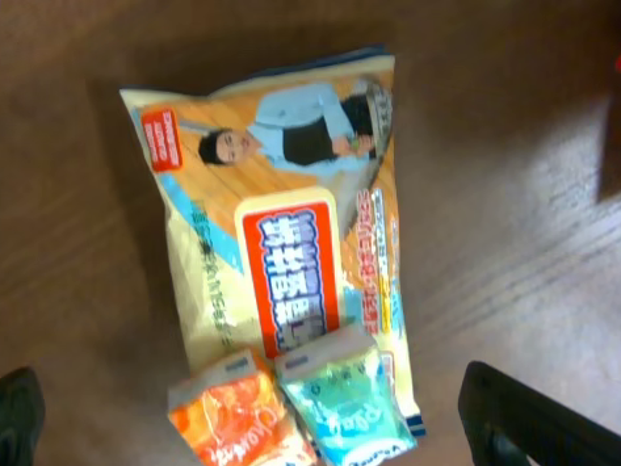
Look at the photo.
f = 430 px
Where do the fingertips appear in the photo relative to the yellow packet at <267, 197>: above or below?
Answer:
Below.
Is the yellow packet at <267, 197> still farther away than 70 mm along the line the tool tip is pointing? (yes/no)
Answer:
Yes.
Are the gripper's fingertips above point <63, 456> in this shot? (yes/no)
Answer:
Yes.
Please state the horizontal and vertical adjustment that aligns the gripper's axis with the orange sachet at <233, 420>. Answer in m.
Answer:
left: 0.010, down: 0.105
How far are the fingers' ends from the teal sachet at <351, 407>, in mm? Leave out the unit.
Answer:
135
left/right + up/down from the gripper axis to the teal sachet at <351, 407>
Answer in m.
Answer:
right: 0.048, down: 0.096
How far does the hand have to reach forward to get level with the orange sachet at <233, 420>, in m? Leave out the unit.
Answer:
0.081
